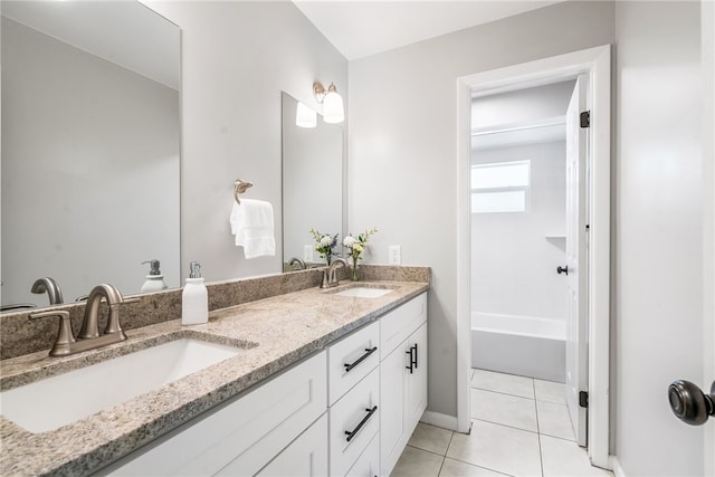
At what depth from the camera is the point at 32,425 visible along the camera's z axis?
0.65 metres

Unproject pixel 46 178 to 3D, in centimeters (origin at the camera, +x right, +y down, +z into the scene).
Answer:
(-81, -16, 86)

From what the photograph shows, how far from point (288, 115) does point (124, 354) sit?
1.34m

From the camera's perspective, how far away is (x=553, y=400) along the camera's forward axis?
2301 millimetres

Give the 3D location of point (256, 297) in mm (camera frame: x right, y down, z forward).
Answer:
(-459, 269, 1488)

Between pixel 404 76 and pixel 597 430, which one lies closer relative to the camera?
pixel 597 430

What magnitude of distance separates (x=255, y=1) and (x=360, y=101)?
93 centimetres

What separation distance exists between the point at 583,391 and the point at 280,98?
224cm

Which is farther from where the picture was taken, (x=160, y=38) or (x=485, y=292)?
(x=485, y=292)

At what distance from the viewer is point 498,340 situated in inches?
109

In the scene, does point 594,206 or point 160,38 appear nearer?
point 160,38

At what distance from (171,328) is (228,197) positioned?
23.2 inches

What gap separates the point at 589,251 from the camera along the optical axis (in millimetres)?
1735

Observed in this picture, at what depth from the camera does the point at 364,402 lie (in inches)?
47.4

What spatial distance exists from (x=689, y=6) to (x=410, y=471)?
81.2 inches

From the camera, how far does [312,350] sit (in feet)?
2.93

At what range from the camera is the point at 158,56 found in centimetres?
113

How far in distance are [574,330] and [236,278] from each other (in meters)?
1.90

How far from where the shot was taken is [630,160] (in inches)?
55.9

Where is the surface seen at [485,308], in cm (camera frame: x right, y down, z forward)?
(141, 77, 360)

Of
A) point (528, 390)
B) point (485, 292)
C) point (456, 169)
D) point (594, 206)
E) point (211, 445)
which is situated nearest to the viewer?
point (211, 445)

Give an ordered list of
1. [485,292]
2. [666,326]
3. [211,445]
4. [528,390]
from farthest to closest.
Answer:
1. [485,292]
2. [528,390]
3. [666,326]
4. [211,445]

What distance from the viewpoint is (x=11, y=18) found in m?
0.81
